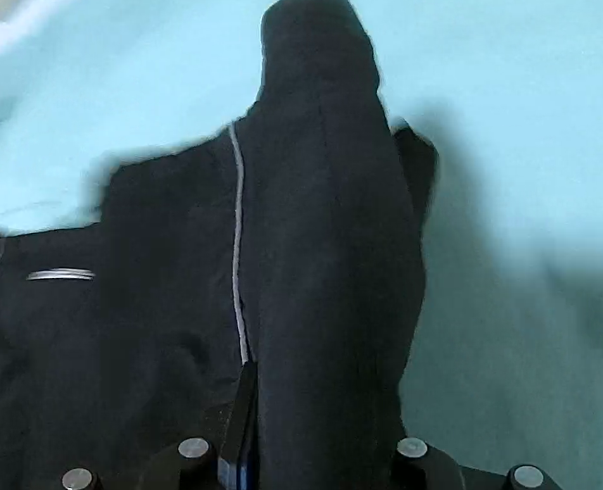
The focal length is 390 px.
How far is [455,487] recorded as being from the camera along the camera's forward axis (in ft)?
0.189

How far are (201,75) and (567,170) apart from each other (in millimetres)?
397

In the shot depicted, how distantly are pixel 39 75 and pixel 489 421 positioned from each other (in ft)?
3.432

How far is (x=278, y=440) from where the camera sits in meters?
0.072

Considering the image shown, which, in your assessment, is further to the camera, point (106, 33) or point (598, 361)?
point (106, 33)

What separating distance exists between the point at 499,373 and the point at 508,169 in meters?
0.128

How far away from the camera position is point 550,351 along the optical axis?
0.183 metres

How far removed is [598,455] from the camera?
5.82 inches

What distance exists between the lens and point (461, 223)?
9.02 inches

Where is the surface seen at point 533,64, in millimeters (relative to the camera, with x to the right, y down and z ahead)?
(173, -140, 231)

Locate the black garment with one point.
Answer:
[334, 233]

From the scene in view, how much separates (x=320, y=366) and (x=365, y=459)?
0.070ft

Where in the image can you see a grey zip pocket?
[62, 275]

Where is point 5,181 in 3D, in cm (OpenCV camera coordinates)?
(-60.6, -14.3, 61.6)

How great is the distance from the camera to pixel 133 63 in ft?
1.698

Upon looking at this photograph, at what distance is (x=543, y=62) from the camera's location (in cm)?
22.7

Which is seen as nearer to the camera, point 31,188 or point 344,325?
point 344,325

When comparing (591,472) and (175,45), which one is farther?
(175,45)

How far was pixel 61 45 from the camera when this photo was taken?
691 millimetres
